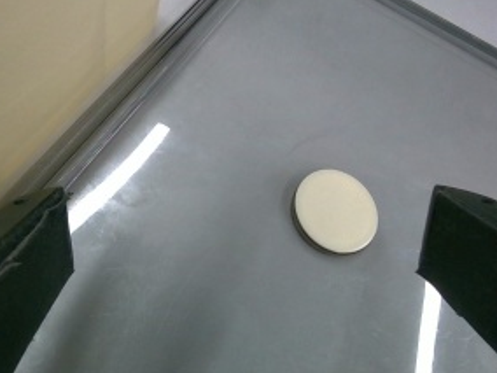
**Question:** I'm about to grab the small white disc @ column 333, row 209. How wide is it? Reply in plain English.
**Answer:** Somewhere near 0.035 m.

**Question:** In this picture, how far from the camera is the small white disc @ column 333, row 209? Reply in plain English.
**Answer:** Approximately 0.151 m.

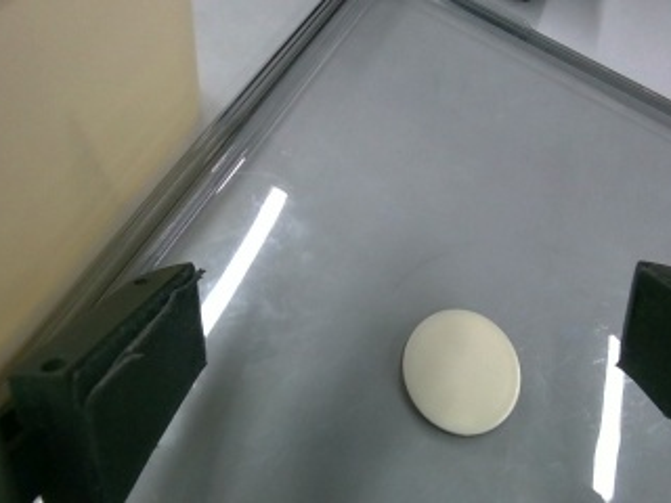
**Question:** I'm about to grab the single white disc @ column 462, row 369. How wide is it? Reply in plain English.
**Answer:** Somewhere near 0.035 m.

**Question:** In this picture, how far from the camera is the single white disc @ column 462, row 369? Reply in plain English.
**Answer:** Approximately 0.129 m.

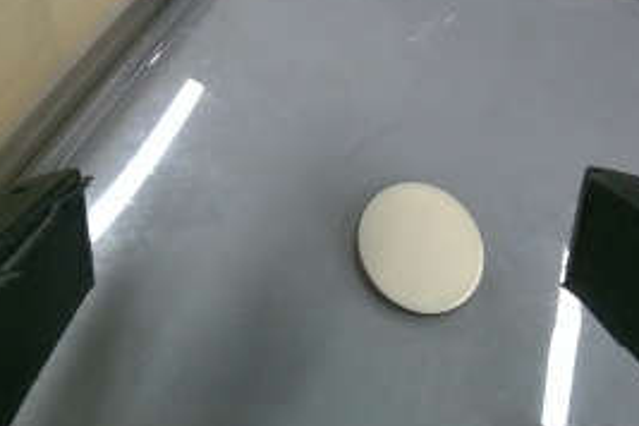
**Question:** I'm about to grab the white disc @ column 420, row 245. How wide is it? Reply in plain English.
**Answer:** Somewhere near 0.036 m.

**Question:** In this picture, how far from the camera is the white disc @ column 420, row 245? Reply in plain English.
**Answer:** Approximately 0.137 m.

